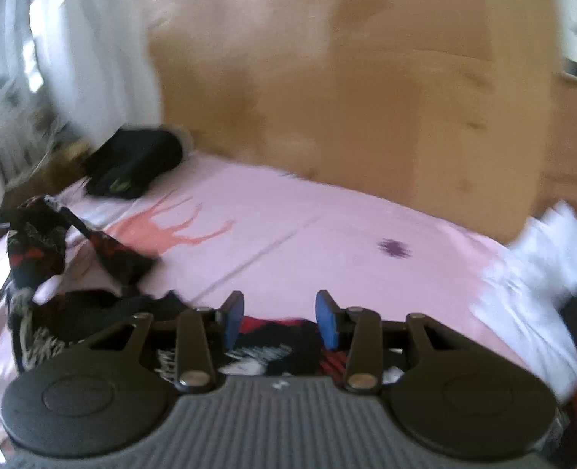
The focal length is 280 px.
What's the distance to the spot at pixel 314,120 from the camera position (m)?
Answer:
0.329 metres
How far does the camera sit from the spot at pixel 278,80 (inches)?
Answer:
13.0 inches
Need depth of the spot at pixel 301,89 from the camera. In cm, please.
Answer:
31.7 centimetres
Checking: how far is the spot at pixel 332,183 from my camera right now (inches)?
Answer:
14.1 inches
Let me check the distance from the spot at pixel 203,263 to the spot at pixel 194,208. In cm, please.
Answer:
12.5 centimetres
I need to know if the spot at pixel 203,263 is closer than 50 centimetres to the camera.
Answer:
Yes
